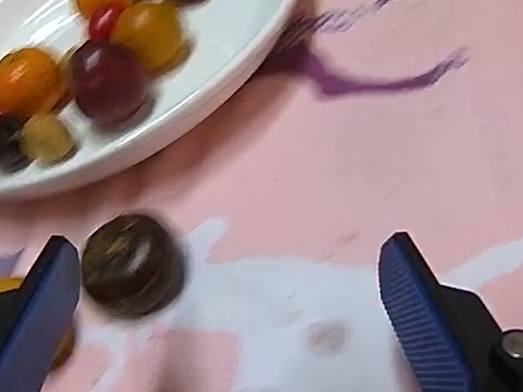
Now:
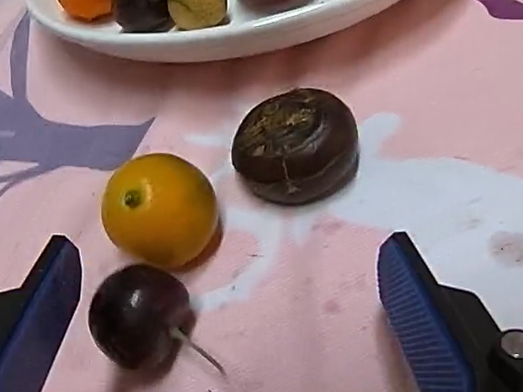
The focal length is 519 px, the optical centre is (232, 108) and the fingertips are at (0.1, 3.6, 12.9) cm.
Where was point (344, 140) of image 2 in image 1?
[162, 257]
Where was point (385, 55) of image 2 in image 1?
[217, 159]
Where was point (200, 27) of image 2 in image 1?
[49, 162]
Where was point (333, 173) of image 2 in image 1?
[158, 287]
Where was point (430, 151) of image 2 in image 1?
[253, 251]
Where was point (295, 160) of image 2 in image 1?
[119, 282]
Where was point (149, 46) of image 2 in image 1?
out of view
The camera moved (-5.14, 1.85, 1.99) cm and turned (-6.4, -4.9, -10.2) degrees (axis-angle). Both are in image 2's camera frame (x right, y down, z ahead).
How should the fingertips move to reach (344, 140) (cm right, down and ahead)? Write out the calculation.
Match in image 1: (162, 257)
Lens distortion: small
Corrected for the turn = (162, 257) rotated by (6.4, 4.9, 10.2) degrees = (188, 185)
Parallax in x = 188 − 344 = -156 px
Pixels from centre = 188 − 232 = -44 px
Depth = (focal length × move right − pixels from centre × move ahead) ÷ parallax = (519 × (-5.14) − (-44) × 1.99) ÷ (-156) = (-2667.66 − (-87.56)) ÷ (-156) = -2580.1 ÷ (-156) = 16.5 cm
Right of the camera = (x − centre x) × depth ÷ focal length = (344 − 232) × 16.5 ÷ 519 = 3.6 cm
Down from the camera = (y − centre y) × depth ÷ focal length = (140 − 108) × 16.5 ÷ 519 = 1.0 cm
Offset = (right, down, depth) − fingertips = (3.6, 1.0, 16.5) − (0.1, 3.6, 12.9) = (3.5, -2.6, 3.6) cm
Would the fingertips close on that exact spot? no
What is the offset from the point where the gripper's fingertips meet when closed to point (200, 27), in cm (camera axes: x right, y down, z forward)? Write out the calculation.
Match in image 1: (49, 162)
Lens distortion: too large to triangulate
Estimated depth ≈ 22.1 cm
Right of the camera = (x − centre x) × depth ÷ focal length = (200 − 232) × 22.1 ÷ 519 = -1.4 cm
Down from the camera = (y − centre y) × depth ÷ focal length = (27 − 108) × 22.1 ÷ 519 = -3.4 cm
Offset = (right, down, depth) − fingertips = (-1.4, -3.4, 22.1) − (0.1, 3.6, 12.9) = (-1.5, -7.0, 9.2) cm
Would the fingertips close on that exact spot? no
